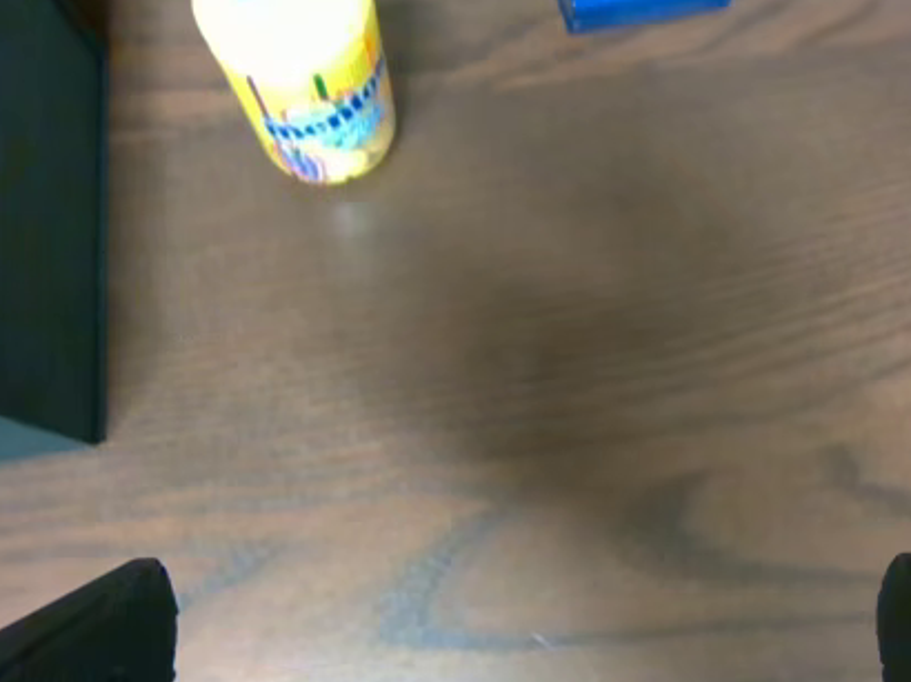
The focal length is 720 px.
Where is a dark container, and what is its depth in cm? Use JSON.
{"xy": [5, 400], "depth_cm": 21.2}
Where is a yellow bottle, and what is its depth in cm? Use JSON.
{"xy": [283, 5], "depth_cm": 21.7}
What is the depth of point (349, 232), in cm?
29.6
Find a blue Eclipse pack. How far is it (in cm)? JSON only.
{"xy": [638, 1], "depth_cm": 31.5}
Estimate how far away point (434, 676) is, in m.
0.247
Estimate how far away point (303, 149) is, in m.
0.271
